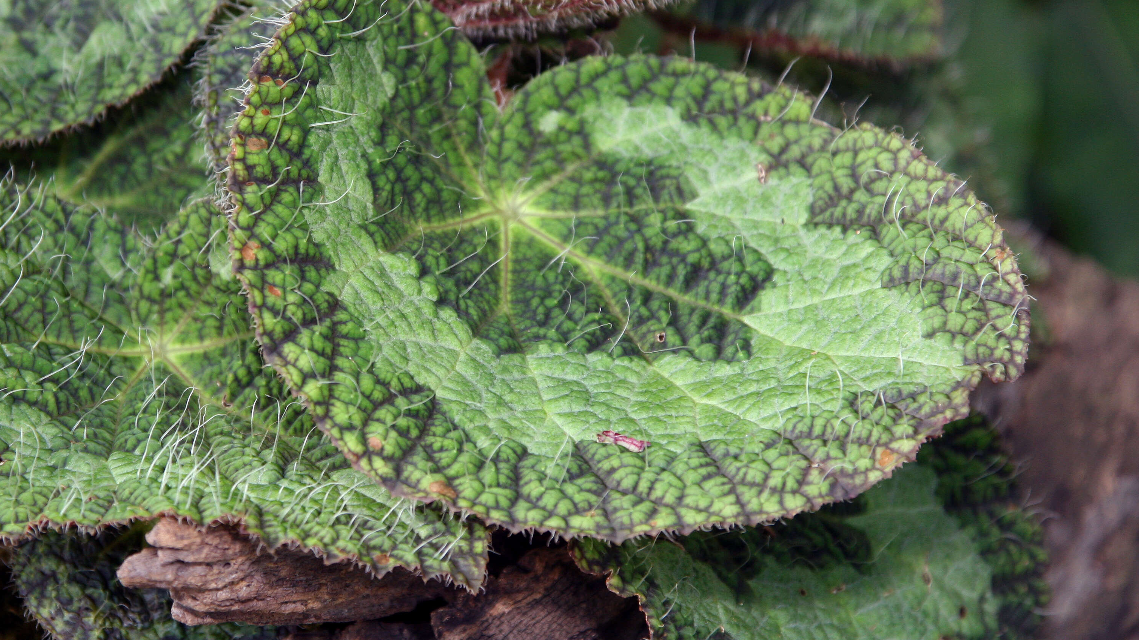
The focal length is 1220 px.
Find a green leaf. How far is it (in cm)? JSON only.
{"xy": [603, 276], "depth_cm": 15.0}
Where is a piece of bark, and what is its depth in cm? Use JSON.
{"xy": [263, 582], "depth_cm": 13.5}
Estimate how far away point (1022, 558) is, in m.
0.165
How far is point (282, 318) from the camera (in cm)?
12.8
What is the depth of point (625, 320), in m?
0.147
